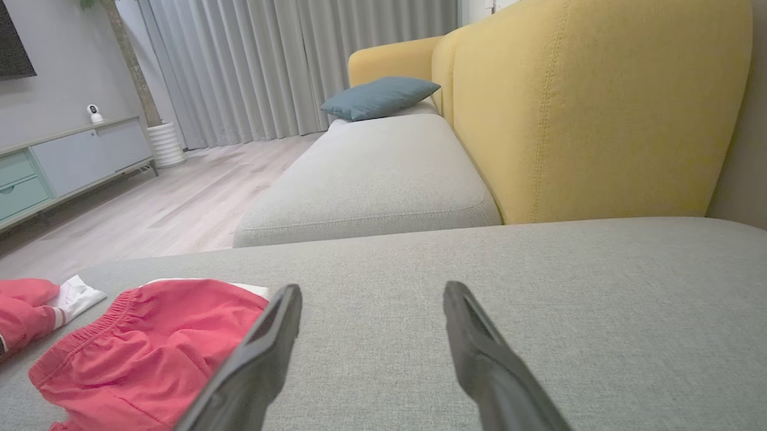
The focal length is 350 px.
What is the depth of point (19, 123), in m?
2.192
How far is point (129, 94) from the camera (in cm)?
310.7
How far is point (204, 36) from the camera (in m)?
3.391
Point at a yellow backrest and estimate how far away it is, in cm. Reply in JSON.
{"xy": [588, 99], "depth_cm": 48.8}
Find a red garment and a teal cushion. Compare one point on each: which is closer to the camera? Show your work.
Red garment: pixel (124, 372), depth ≈ 25.7 cm
Teal cushion: pixel (372, 100), depth ≈ 163.7 cm
Comparison: 25.7 < 163.7
Closer: red garment
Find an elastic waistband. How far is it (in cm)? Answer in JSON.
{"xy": [54, 360], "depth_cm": 25.8}
